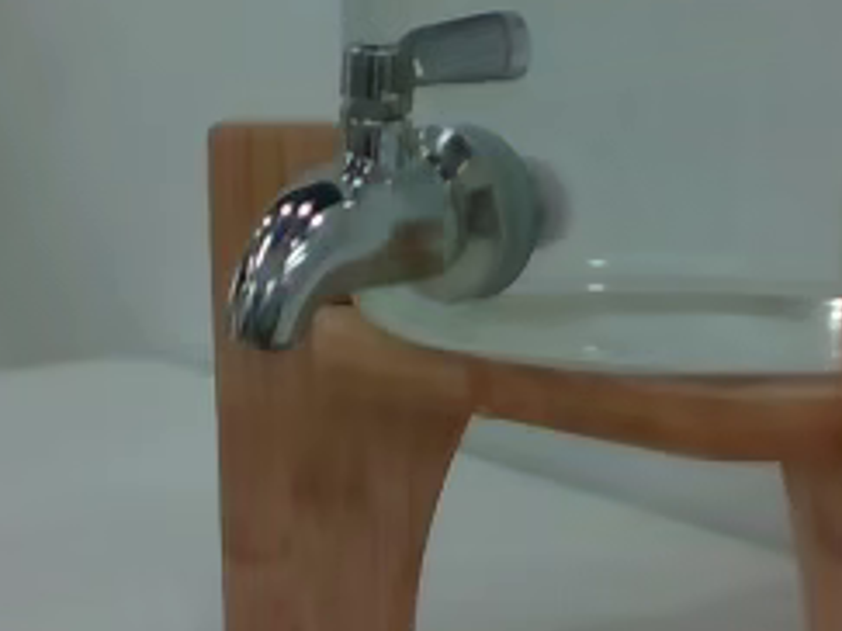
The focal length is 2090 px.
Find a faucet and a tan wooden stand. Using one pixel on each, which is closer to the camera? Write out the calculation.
Faucet: pixel (427, 206), depth ≈ 39.3 cm
Tan wooden stand: pixel (337, 431), depth ≈ 47.8 cm
Depths: 39.3 < 47.8
Closer: faucet
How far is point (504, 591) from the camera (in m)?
0.618
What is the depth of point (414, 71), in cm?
37.9
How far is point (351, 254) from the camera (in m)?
0.385
